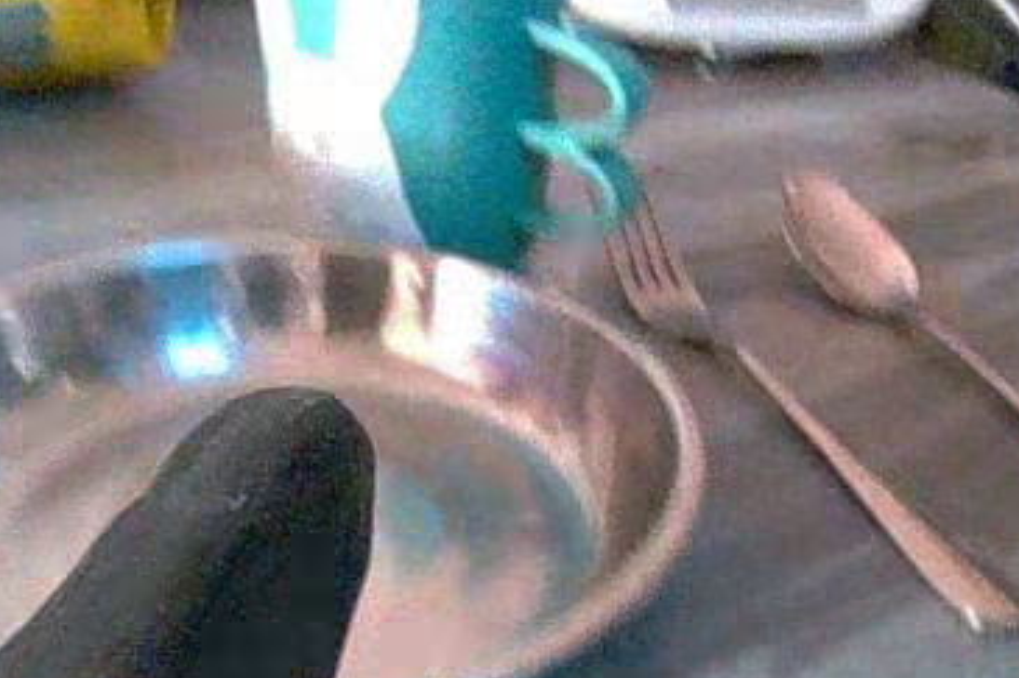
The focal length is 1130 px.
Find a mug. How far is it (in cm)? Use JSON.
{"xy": [414, 37], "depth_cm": 25.9}
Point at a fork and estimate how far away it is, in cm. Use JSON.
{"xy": [663, 294], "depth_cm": 33.1}
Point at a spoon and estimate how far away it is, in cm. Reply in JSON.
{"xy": [836, 238], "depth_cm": 35.5}
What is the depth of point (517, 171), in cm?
28.7
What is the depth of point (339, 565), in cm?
9.4
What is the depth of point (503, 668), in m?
0.164
